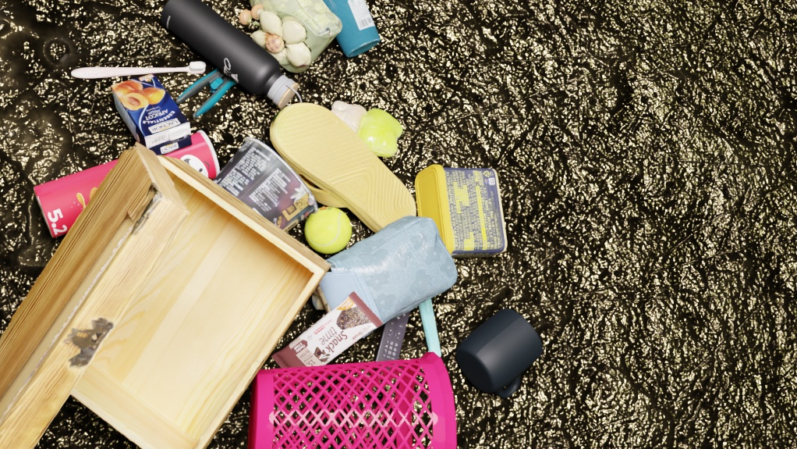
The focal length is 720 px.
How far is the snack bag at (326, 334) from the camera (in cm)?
92.0
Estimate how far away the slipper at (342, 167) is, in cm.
101.9
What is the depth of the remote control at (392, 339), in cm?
101.2
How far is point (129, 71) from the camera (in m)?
0.988
